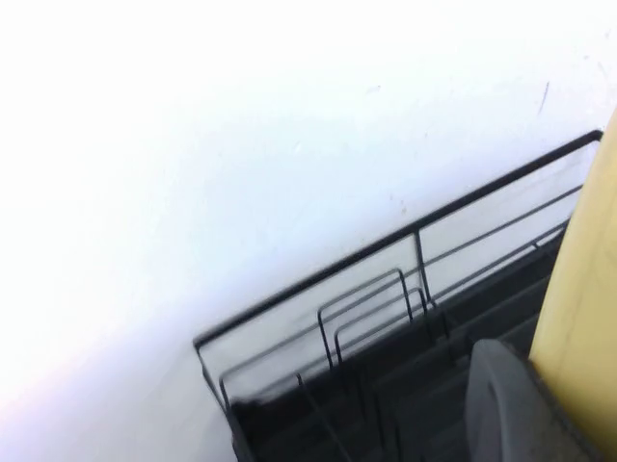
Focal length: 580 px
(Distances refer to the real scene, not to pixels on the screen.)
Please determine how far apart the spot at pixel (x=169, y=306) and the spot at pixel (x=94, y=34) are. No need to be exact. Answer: The spot at pixel (x=169, y=306) and the spot at pixel (x=94, y=34) are 20 centimeters apart.
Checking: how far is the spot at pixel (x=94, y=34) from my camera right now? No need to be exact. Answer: The camera is separated from the spot at pixel (x=94, y=34) by 29 centimeters.
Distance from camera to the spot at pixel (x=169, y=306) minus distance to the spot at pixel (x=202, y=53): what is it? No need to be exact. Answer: The depth gap between the spot at pixel (x=202, y=53) and the farther spot at pixel (x=169, y=306) is 10 centimeters.
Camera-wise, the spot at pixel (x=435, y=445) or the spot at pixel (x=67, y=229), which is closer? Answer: In the comparison between the spot at pixel (x=435, y=445) and the spot at pixel (x=67, y=229), the closer to the camera is the spot at pixel (x=67, y=229).
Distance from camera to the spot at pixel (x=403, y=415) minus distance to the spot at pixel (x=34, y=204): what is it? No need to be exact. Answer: The depth offset of the spot at pixel (x=403, y=415) relative to the spot at pixel (x=34, y=204) is 21 centimeters.
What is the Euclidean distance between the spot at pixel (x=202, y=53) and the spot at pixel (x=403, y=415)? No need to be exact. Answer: The 3D distance between the spot at pixel (x=202, y=53) and the spot at pixel (x=403, y=415) comes to 37 centimeters.
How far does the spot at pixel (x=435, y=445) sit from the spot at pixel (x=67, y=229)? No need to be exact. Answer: Straight-line distance, the spot at pixel (x=67, y=229) to the spot at pixel (x=435, y=445): 36 centimeters.
